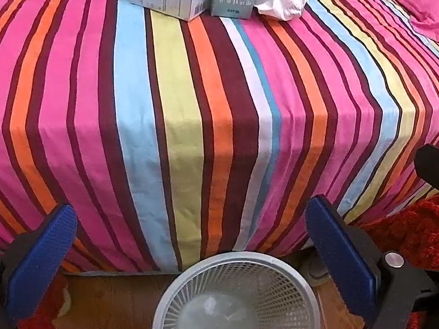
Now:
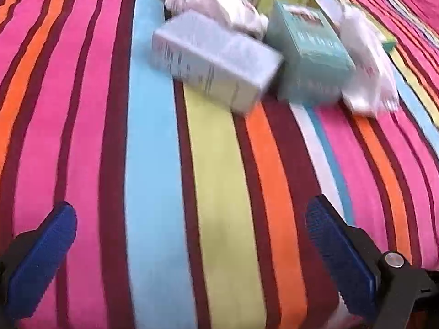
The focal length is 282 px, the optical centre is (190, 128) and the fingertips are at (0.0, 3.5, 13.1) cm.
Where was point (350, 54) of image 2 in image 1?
out of view
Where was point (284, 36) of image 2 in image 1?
out of view
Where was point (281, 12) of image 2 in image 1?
out of view
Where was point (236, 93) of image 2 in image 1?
[179, 6]
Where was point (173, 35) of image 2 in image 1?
out of view
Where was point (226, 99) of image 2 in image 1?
[175, 12]
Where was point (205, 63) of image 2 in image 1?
out of view
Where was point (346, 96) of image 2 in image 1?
[257, 7]
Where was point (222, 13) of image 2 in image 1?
out of view
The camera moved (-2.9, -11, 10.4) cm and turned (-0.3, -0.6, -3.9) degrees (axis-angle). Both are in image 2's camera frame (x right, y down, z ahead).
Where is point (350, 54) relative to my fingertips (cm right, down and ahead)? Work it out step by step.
Match in image 1: out of view, so can't triangulate
Estimated depth: about 18.6 cm
Right of the camera: about 12.3 cm
Down from the camera: about -5.7 cm
From the fingertips = (right, down, depth) - fingertips = (12.3, -5.7, 18.6) - (0.0, 3.5, 13.1) = (12.3, -9.2, 5.5) cm
Between the fingers? no
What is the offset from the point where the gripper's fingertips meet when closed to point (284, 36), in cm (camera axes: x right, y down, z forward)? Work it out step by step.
Match in image 1: out of view, so can't triangulate
Estimated depth: about 19.4 cm
Right of the camera: about 7.0 cm
Down from the camera: about -6.8 cm
From the fingertips = (right, down, depth) - fingertips = (7.0, -6.8, 19.4) - (0.0, 3.5, 13.1) = (7.0, -10.3, 6.3) cm
Between the fingers? no
